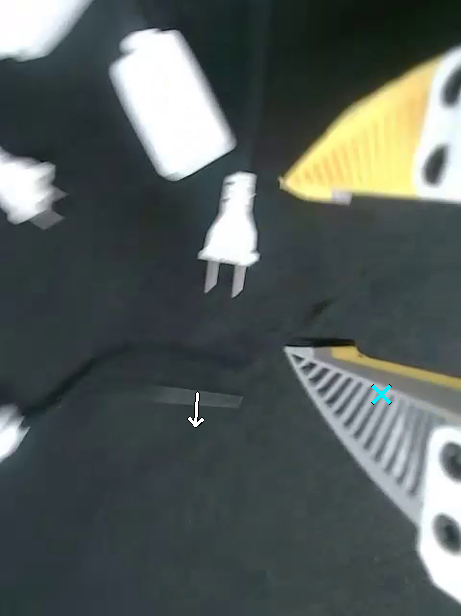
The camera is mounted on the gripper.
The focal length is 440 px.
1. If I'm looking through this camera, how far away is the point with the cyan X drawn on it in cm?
In this image, the depth of the point with the cyan X drawn on it is roughly 8.8cm.
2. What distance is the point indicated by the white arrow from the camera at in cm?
The point indicated by the white arrow is at a depth of 22.6cm.
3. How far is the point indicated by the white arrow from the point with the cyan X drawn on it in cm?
A string stretched from the point indicated by the white arrow to the point with the cyan X drawn on it would measure 15.0cm.
